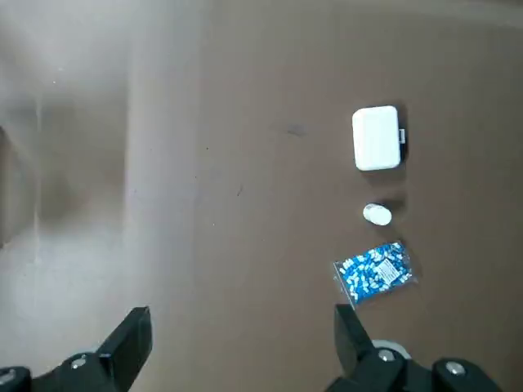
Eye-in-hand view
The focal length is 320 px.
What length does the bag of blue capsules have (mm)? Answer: close to 137 mm
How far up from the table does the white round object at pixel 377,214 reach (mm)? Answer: I'd say 57 mm.
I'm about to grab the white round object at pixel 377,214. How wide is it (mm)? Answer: I'd estimate 34 mm.
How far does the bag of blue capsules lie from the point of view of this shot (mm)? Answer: Approximately 586 mm.
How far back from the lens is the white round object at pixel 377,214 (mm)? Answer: The depth is 546 mm.
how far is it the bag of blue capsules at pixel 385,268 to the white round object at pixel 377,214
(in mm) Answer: 114 mm
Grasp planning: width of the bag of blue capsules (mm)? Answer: Something like 81 mm.
